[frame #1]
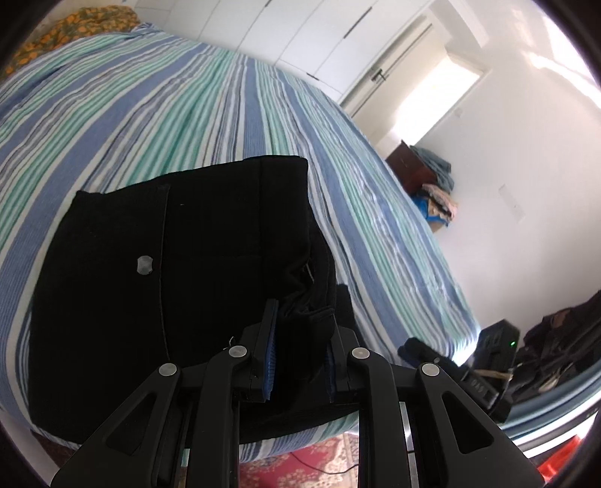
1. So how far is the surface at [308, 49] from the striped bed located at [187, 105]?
The actual distance between the surface at [308, 49] and the striped bed located at [187, 105] is close to 193.0 centimeters.
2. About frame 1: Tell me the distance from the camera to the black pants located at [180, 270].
The black pants located at [180, 270] have a depth from the camera of 16.2 centimeters.
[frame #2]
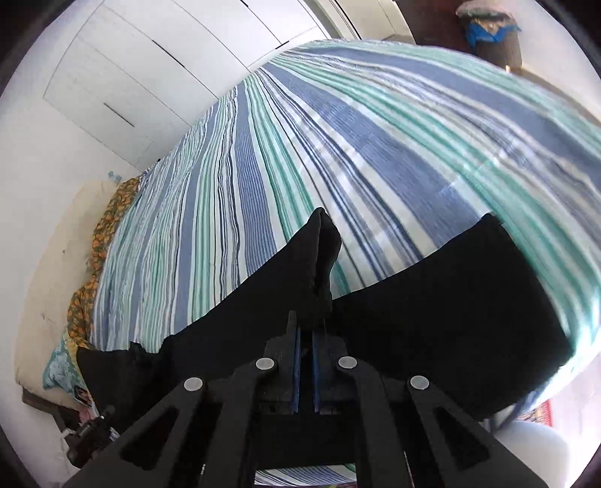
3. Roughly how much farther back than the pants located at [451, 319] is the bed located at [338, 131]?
Seen from the camera, the bed located at [338, 131] lies further off than the pants located at [451, 319] by about 18.3 centimeters.
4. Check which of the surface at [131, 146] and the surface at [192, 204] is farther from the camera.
Ranking the surface at [131, 146] and the surface at [192, 204] by depth, the farther comes out as the surface at [131, 146].
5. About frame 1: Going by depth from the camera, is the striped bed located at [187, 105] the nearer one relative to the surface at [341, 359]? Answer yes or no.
no
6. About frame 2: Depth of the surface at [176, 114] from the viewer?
Measured from the camera, the surface at [176, 114] is 166.6 centimeters away.
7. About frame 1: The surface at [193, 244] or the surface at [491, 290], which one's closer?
Comparing the surface at [491, 290] and the surface at [193, 244], the smaller distance from the camera belongs to the surface at [193, 244].
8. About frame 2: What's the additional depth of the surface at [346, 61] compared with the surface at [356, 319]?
The depth of the surface at [346, 61] exceeds that of the surface at [356, 319] by 27.6 centimeters.
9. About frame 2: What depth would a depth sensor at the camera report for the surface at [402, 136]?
From where the picture was taken, the surface at [402, 136] is about 24.8 centimeters away.
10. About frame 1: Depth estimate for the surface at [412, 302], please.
The surface at [412, 302] lies at roughly 44.7 centimeters from the camera.
